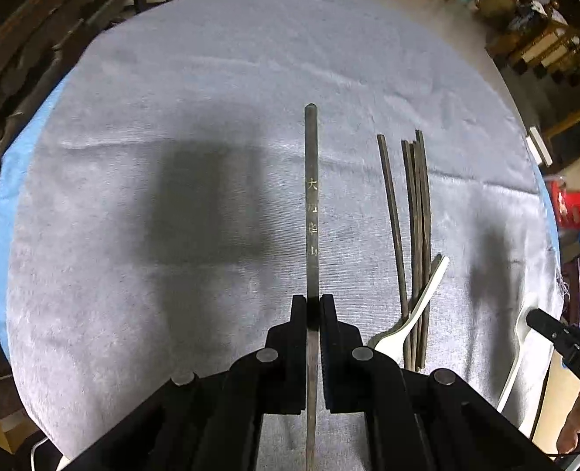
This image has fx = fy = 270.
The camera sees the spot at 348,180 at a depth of 25.8 centimetres.
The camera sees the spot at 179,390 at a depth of 6.4 centimetres.
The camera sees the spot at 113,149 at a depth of 20.9 centimetres.
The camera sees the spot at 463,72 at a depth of 39.2 centimetres.
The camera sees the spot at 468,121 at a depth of 34.2 centimetres.
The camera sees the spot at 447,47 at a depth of 41.0 centimetres.
